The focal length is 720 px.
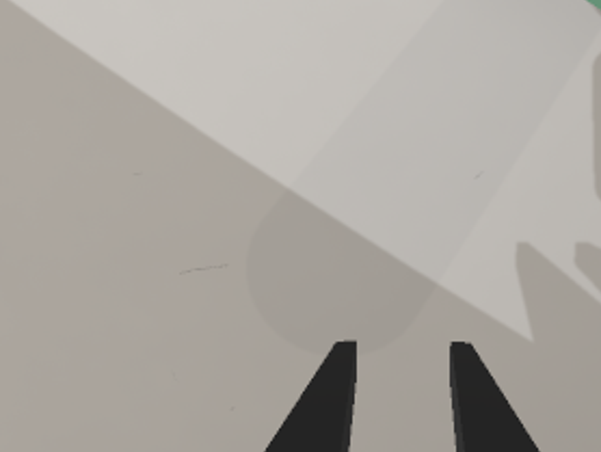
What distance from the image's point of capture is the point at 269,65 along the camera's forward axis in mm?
308

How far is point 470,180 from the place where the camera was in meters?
0.310

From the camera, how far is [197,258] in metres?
0.345

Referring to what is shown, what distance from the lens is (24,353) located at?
378 millimetres

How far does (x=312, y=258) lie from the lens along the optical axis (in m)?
0.335

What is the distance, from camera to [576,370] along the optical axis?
33.2 cm

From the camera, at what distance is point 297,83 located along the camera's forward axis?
30.8 cm

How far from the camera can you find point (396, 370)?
1.140 ft
